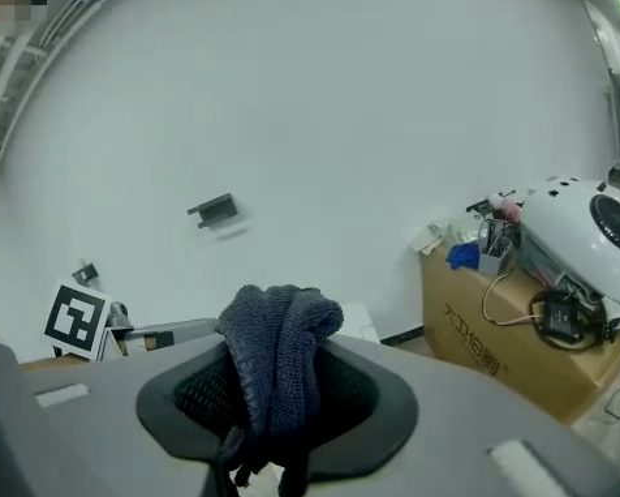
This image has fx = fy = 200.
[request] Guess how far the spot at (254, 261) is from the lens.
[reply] Estimated at 88.4 centimeters.
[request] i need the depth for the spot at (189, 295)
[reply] I'd say 94.3 centimeters.
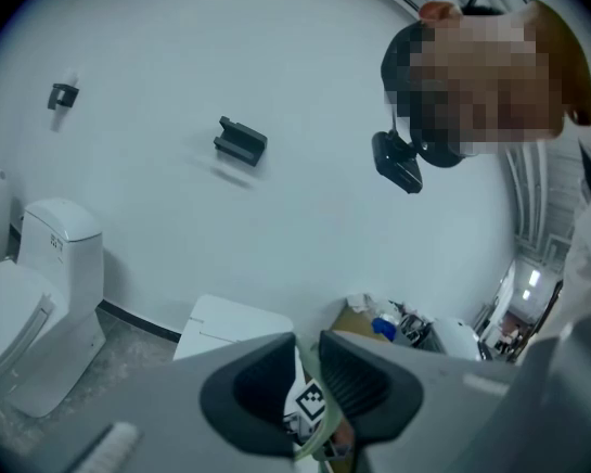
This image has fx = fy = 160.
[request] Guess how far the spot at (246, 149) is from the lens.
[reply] Estimated at 56.4 centimeters.
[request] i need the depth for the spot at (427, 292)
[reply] I'd say 95.9 centimeters.
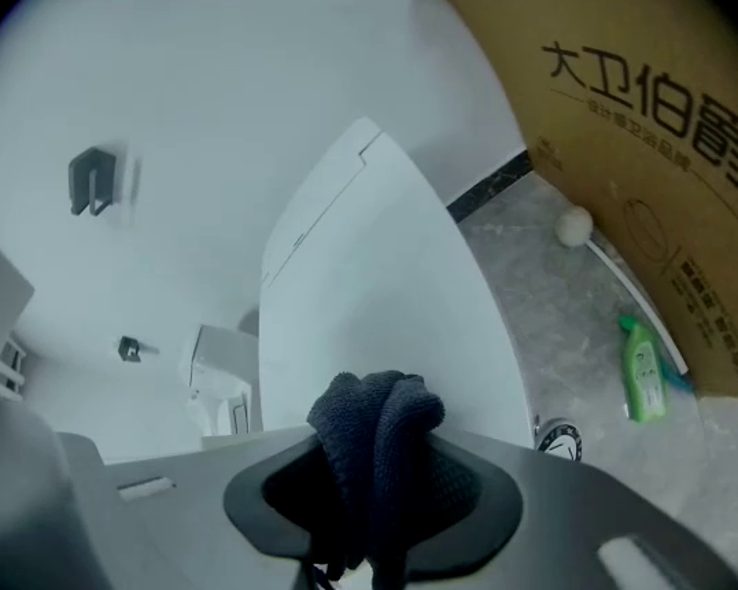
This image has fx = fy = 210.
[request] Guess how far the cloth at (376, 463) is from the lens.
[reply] Estimated at 6.7 centimeters.
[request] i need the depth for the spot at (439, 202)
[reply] I'd say 15.7 centimeters.
